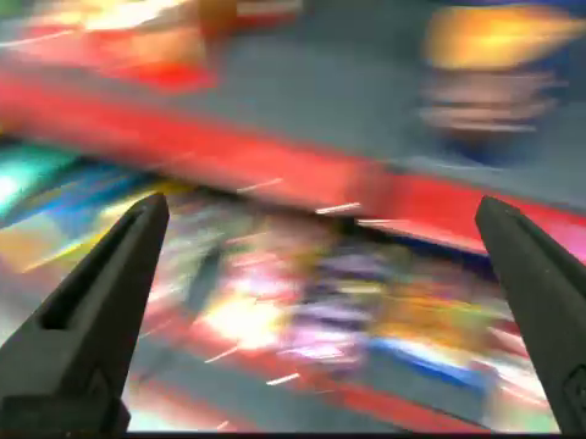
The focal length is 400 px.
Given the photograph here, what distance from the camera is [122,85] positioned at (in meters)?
0.323

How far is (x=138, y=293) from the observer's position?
0.347 ft

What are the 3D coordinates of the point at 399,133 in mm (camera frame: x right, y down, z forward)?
(76, -61, 284)

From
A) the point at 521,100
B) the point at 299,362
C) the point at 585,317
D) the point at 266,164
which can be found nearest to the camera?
the point at 585,317

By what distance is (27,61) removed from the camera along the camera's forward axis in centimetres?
33.8

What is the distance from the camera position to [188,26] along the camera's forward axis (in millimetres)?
325

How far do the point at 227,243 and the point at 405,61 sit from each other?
16.38 inches

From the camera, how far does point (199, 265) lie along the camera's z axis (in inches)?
25.34

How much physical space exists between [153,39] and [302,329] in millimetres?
435

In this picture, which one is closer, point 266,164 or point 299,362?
point 266,164

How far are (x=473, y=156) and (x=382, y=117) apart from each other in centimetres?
7.2

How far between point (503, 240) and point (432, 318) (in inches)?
20.62

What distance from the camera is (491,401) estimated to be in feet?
1.776

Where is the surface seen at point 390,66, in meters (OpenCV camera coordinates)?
(0.084, -0.132, 0.345)

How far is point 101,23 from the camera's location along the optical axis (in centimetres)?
32.6

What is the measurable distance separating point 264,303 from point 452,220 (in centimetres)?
40.7

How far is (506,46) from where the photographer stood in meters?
0.207

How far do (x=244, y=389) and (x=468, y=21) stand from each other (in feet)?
1.736

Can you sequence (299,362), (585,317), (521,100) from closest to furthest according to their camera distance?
(585,317) → (521,100) → (299,362)

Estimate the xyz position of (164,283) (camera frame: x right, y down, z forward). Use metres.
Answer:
(-0.202, 0.100, 0.625)

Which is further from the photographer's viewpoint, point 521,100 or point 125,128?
point 125,128

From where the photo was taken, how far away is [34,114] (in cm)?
32.8

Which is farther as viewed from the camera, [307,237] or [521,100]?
[307,237]
